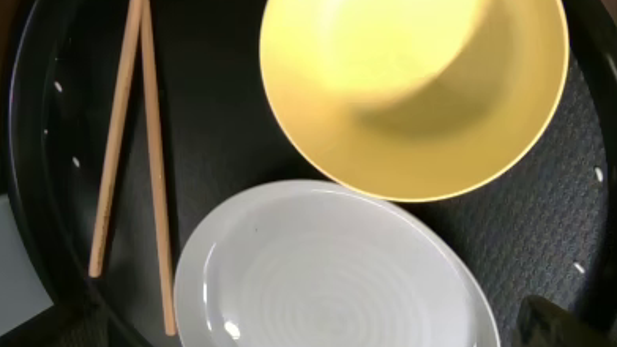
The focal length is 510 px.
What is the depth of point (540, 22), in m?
0.197
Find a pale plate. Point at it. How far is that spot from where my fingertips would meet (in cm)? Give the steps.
Where the fingertips would meet: pixel (305, 320), depth ≈ 9.5 cm
Pale plate: pixel (336, 324), depth ≈ 29.4 cm
Forward = object depth - fingertip depth = 29.4 - 9.5 = 19.9 cm
Right of the fingertips ≈ 1.8 cm
Down from the fingertips ≈ 7.5 cm
Distance = √(forward² + right² + down²) = √(19.9² + 1.8² + 7.5²) = 21.3 cm
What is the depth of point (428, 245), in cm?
26.1
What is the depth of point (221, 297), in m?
0.313
